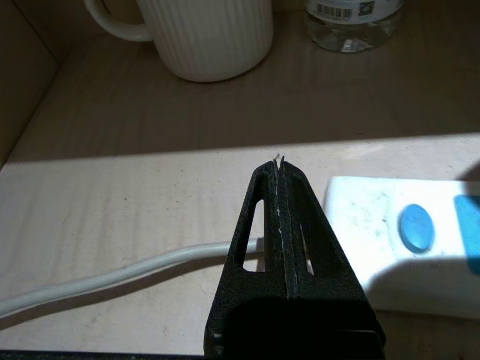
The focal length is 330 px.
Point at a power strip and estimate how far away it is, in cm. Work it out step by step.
Location: (449, 249)
Endpoints: (443, 315), (450, 181)
Size in the image = √((450 - 443)² + (315 - 181)²) = 134 px
Actual size ≈ 5.6 cm
Distance from the camera = focal length × actual size / size in the image = 330 × 5.6 / 134 = 13.8 cm
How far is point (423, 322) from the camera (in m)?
0.133
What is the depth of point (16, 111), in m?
0.246
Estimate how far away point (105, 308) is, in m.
0.157
